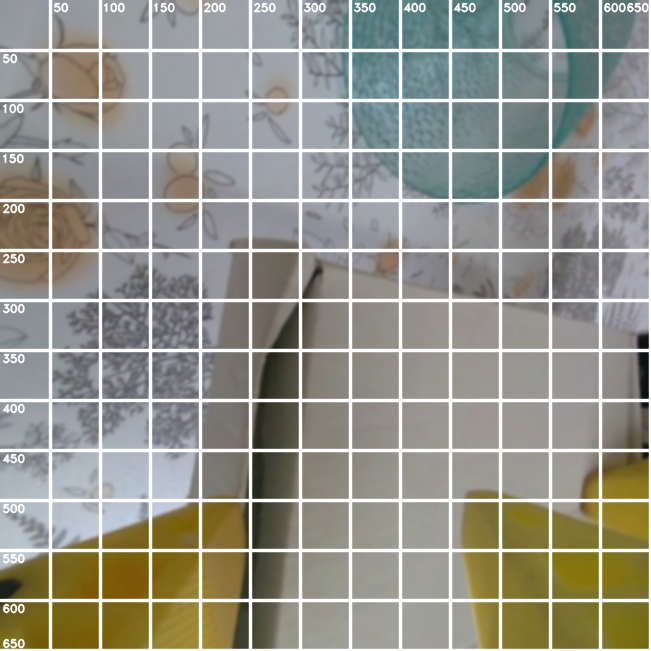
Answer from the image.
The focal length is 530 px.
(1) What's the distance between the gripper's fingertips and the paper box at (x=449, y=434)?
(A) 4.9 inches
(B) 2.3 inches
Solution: (B) 2.3 inches
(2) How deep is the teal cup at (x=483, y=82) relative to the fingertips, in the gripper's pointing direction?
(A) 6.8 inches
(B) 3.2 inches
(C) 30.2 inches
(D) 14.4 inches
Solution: (A) 6.8 inches
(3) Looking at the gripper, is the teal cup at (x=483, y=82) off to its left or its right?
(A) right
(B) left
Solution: (A) right
